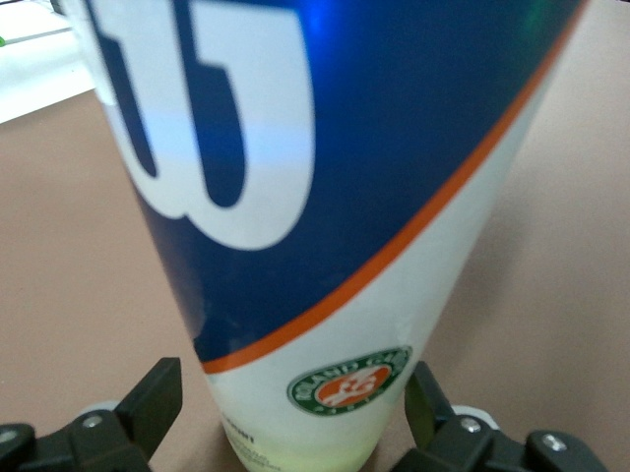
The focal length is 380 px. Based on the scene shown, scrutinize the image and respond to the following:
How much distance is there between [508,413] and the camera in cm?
19.4

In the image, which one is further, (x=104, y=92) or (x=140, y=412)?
(x=140, y=412)

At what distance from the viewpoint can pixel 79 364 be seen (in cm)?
20.4

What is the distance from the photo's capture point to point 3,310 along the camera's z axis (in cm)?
22.5

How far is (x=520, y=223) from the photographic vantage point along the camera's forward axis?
11.69 inches

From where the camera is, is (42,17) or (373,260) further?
(42,17)

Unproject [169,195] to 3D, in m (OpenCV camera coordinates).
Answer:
(-0.023, -0.007, 0.059)

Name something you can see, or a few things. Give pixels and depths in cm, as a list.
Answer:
- can (325,225): 5.8 cm

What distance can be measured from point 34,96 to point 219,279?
1.610ft

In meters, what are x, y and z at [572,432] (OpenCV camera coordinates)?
(0.127, 0.096, 0.189)

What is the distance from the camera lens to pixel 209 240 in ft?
0.205

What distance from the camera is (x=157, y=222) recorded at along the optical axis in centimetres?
6.7

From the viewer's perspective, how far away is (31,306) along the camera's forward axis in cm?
22.8

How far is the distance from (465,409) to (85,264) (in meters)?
0.244

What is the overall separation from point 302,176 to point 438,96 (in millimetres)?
20

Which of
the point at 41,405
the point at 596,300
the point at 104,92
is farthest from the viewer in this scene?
the point at 596,300

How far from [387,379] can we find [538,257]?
0.747ft

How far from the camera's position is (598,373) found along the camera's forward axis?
21.1cm
